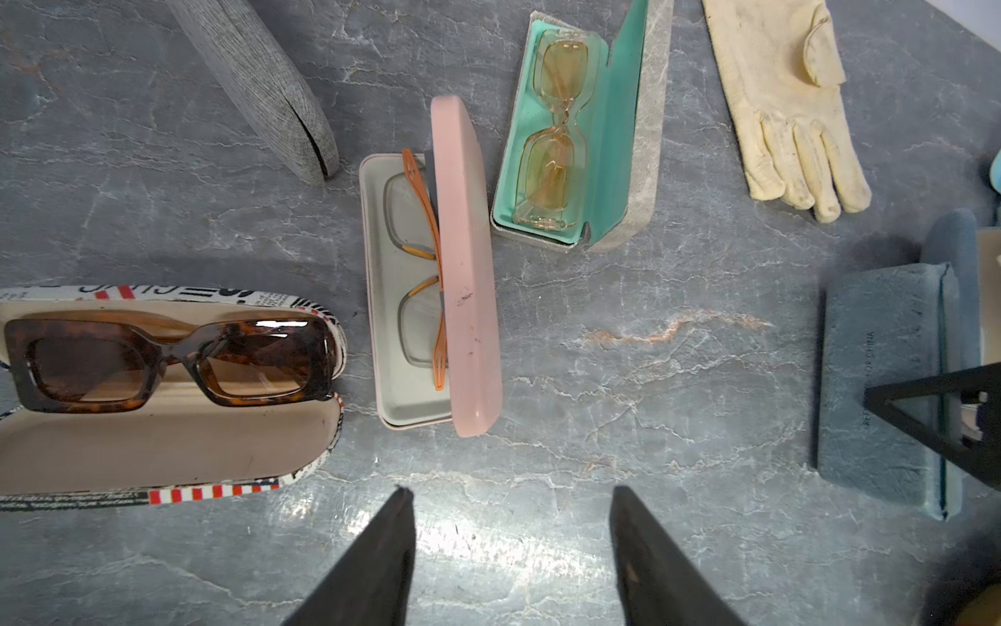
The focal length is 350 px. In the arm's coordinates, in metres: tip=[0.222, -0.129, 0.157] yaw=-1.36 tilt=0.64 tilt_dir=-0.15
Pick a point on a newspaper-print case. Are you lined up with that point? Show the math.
Newspaper-print case: at (163, 433)
Where the gripper would land, going straight down: (464, 442)
Offset right in the picture: about -0.150 m
Offset up in the picture: about 0.001 m
Picture right, in the arm's axes = (cos(yaw), sin(yaw)) = (cos(-1.36), sin(-1.36)) = (0.209, -0.978)
Picture up, in the arm's axes = (-sin(yaw), cos(yaw)) = (0.978, 0.209)
Move = offset right * picture right + offset up * picture up = -0.150 * (0.209, -0.978) + 0.001 * (0.978, 0.209) = (-0.030, 0.147) m
Goal = tip + move = (0.222, -0.129) + (-0.030, 0.147) = (0.192, 0.018) m
Length of the move = sqrt((-0.030)^2 + 0.147^2) = 0.150 m
Lined up (within 0.02 m)? 0.150 >= 0.02, so no
